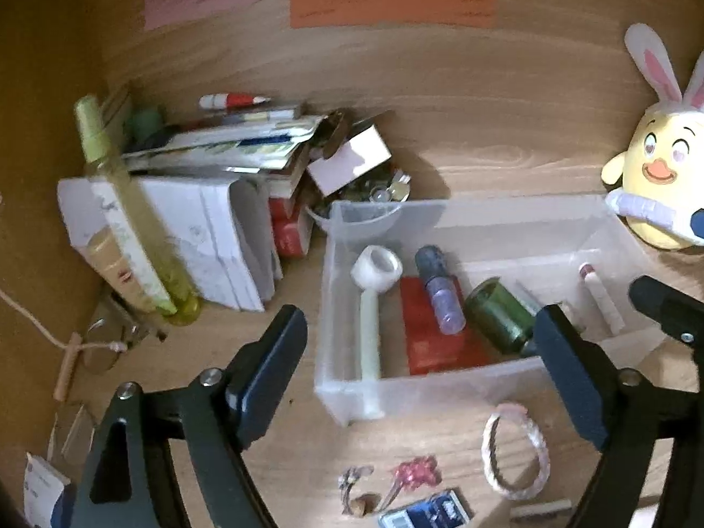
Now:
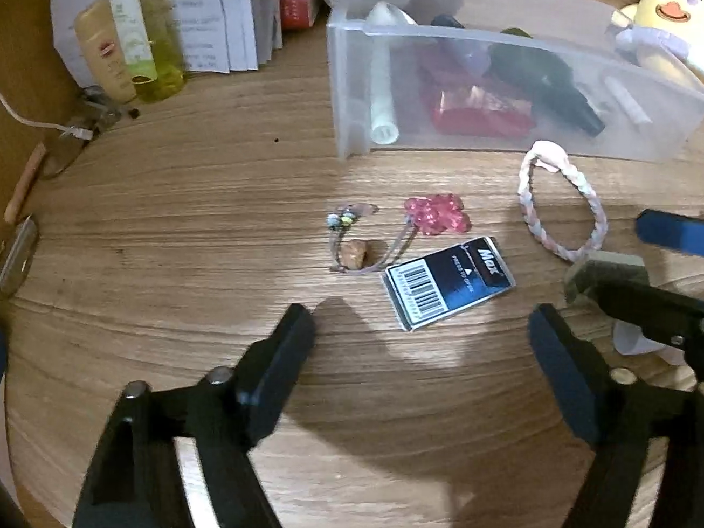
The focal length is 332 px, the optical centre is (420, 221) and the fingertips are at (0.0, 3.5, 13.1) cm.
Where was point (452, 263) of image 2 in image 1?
[424, 512]
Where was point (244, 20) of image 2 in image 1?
[244, 278]
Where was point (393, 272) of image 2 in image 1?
[384, 518]
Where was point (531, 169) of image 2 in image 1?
[493, 429]
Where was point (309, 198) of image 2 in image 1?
[321, 458]
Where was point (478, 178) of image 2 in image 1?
[449, 438]
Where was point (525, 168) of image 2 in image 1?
[488, 428]
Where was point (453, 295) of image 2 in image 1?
out of view
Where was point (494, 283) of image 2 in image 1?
[452, 524]
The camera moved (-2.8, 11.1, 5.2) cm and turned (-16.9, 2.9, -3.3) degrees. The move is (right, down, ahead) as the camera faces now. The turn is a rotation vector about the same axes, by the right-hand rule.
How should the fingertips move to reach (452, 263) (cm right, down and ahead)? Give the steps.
Match in image 1: (424, 512)
Lens distortion: too large to triangulate
Depth: about 13.7 cm
Right of the camera = (x - centre x) * depth / focal length = (452 - 420) * 13.7 / 332 = 1.3 cm
Down from the camera = (y - centre y) * depth / focal length = (263 - 221) * 13.7 / 332 = 1.7 cm
From the fingertips = (right, down, depth) - fingertips = (1.3, 1.7, 13.7) - (0.0, 3.5, 13.1) = (1.3, -1.8, 0.6) cm
Between the fingers? maybe
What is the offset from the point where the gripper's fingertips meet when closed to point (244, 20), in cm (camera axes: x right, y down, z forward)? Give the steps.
Match in image 1: (244, 278)
Lens distortion: too large to triangulate
Depth: about 18.1 cm
Right of the camera: about -12.6 cm
Down from the camera: about -14.4 cm
From the fingertips = (right, down, depth) - fingertips = (-12.6, -14.4, 18.1) - (0.0, 3.5, 13.1) = (-12.6, -17.9, 5.0) cm
Between the fingers? no
